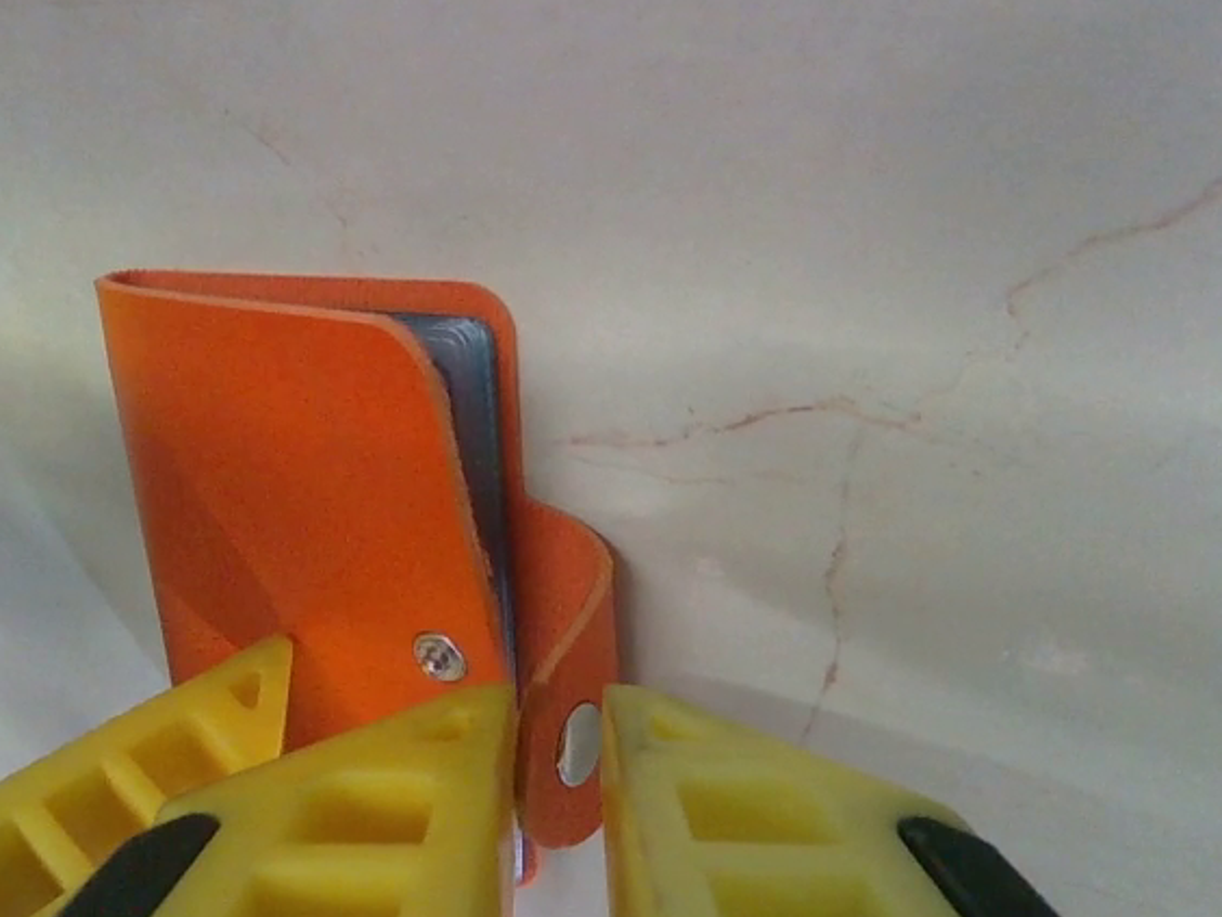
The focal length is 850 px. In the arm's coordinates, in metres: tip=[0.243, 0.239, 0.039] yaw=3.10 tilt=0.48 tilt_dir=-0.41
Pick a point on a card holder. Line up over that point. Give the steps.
Card holder: pixel (306, 512)
Going straight down, the gripper lands at: (565, 715)
Offset right in the picture ≈ -0.044 m
Offset up in the picture ≈ 0.013 m
Picture right, in the arm's axes = (cos(yaw), sin(yaw)) = (cos(3.10), sin(3.10)) = (-0.999, 0.042)
Picture up, in the arm's axes = (-sin(yaw), cos(yaw)) = (-0.042, -0.999)
Move = offset right · picture right + offset up · picture up = -0.044 · (-0.999, 0.042) + 0.013 · (-0.042, -0.999) = (0.043, -0.015) m
Target = tip + move = (0.243, 0.239) + (0.043, -0.015) = (0.286, 0.224) m
Length of the move = √(0.043² + (-0.015)²) = 0.046 m
Lined up before the move (within 0.02 m)? 0.046 ≥ 0.02, so no
